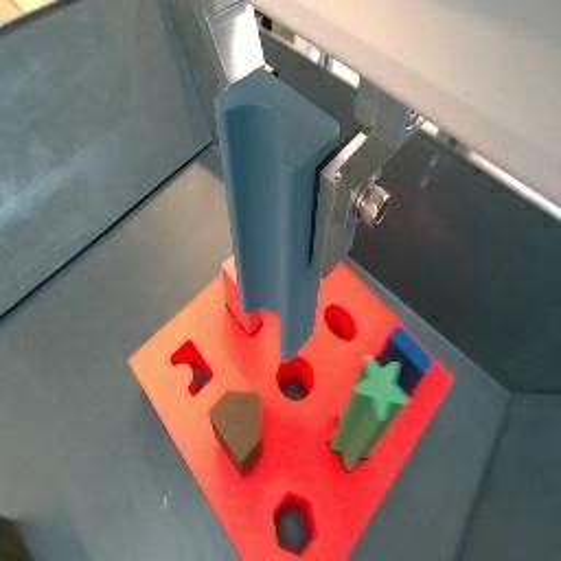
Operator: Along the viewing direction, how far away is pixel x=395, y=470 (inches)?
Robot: 11.8 in
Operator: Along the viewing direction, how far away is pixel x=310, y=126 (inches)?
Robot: 4.4 in
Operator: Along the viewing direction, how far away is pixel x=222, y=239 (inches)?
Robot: 18.6 in
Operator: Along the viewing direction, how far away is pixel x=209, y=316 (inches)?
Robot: 14.2 in
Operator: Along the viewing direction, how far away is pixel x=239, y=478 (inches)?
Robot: 11.5 in
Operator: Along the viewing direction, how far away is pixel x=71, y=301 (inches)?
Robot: 16.5 in
